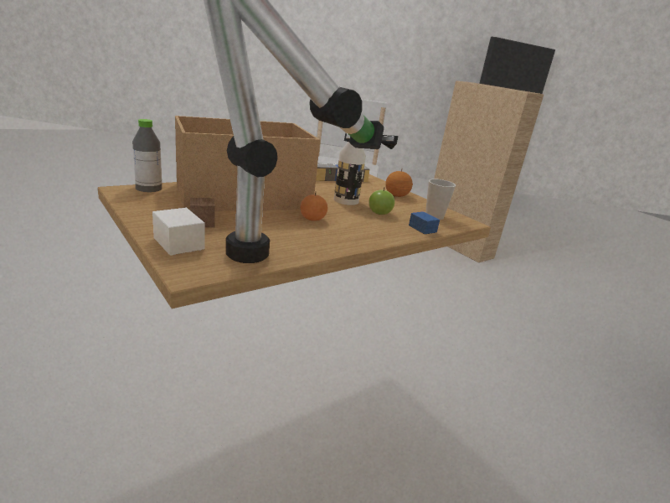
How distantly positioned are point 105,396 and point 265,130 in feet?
3.318

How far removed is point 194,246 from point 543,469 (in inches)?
50.68

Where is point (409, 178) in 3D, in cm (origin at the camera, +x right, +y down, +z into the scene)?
(21.1, -20.6, 124.4)

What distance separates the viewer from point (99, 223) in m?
2.636

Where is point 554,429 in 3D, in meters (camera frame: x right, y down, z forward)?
(0.770, 0.625, 1.553)

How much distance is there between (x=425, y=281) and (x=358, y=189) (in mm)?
1440

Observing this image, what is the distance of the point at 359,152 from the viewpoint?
3.623ft

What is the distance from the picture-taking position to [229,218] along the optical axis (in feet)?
3.166

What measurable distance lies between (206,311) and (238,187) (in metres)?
1.317

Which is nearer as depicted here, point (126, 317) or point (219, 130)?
point (219, 130)

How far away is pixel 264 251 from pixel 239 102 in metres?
0.255

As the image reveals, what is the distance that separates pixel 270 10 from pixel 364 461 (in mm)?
1219

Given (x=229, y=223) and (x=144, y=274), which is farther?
(x=144, y=274)

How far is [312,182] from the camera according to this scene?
1053mm

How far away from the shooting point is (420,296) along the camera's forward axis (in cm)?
231.1

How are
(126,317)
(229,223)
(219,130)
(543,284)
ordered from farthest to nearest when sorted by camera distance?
(543,284)
(126,317)
(219,130)
(229,223)

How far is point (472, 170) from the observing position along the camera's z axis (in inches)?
107.40

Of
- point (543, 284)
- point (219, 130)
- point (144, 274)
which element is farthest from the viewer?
point (543, 284)

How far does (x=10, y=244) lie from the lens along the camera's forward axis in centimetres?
227.2

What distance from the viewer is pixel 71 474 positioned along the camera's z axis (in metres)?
1.182

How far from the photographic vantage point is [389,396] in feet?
5.250

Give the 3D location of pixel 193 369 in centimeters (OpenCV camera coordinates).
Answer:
(-51.5, 42.7, 160.4)
